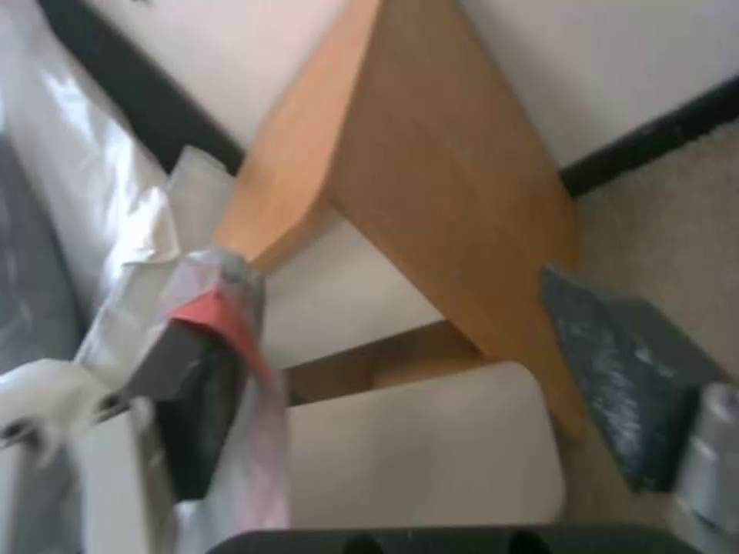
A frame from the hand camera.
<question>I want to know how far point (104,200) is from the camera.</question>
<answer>25.6 in.</answer>
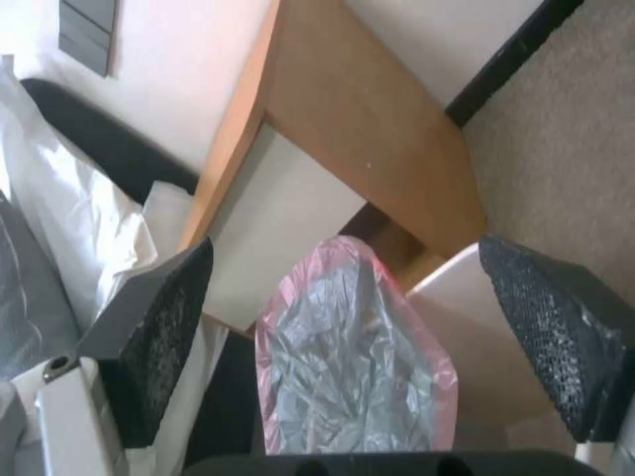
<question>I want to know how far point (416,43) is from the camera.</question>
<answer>24.5 in.</answer>
